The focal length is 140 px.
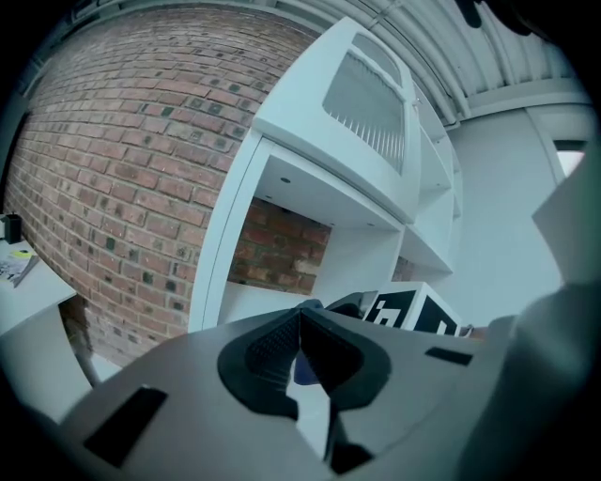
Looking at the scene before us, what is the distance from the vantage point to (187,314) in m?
0.358

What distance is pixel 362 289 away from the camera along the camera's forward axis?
0.274 m

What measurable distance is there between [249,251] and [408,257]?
2.366 ft

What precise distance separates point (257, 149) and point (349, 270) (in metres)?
0.301

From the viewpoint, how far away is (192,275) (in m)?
0.361

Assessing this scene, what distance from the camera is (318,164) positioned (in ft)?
0.511

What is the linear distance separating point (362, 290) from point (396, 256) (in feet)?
0.324

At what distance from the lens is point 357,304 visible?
0.584 ft

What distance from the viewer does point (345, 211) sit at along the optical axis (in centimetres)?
24.4

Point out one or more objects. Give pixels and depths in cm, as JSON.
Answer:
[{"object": "shelf", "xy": [253, 302], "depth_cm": 27.9}]

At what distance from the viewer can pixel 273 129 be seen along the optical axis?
120 millimetres

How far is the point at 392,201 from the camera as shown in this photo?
0.189m

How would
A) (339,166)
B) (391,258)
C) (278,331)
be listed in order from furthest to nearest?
(391,258), (339,166), (278,331)

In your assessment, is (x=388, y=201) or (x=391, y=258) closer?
(x=388, y=201)

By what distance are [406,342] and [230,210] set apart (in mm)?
160

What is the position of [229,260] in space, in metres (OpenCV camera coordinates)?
(-0.069, 0.021, 0.130)

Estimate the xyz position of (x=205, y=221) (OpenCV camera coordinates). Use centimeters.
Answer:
(-27.5, -5.3, 36.5)

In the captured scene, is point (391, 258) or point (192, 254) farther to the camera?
point (192, 254)
